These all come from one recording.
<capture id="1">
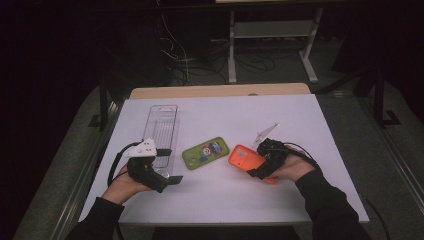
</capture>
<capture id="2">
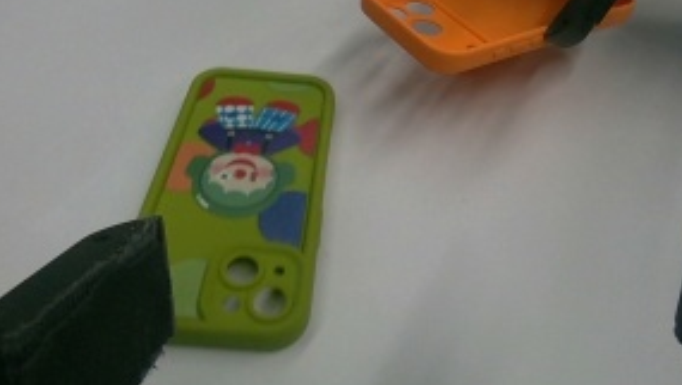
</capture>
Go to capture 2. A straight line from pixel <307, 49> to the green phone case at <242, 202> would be 13 cm long.
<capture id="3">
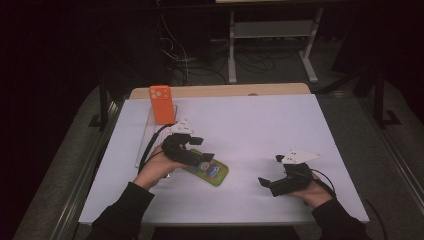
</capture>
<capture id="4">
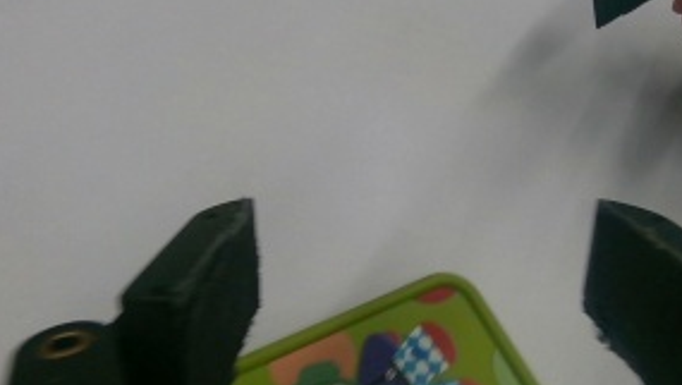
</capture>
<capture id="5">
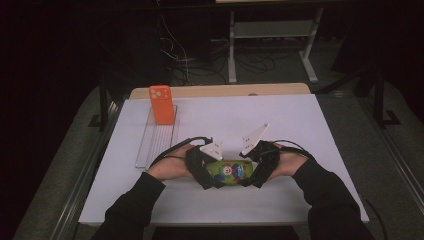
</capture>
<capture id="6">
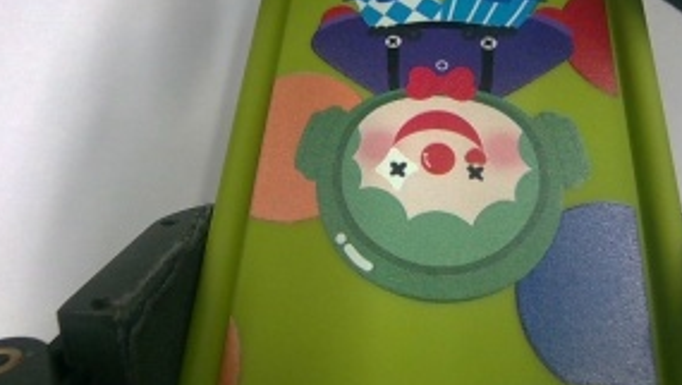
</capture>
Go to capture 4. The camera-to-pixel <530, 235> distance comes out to 24 cm.
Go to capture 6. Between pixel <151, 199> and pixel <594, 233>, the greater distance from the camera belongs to pixel <151, 199>.
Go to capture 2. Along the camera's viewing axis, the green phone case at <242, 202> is 23 cm out.
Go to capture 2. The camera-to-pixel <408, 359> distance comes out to 20 cm.
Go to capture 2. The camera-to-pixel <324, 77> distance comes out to 31 cm.
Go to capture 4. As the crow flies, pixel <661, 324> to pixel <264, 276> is 16 cm.
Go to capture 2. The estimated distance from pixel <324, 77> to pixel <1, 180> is 17 cm.
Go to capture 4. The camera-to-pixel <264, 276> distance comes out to 21 cm.
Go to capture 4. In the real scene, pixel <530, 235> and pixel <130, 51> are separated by 22 cm, point to point.
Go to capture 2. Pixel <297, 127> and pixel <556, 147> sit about 14 cm from each other.
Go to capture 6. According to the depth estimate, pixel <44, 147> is 19 cm from the camera.
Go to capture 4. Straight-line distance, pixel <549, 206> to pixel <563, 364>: 8 cm.
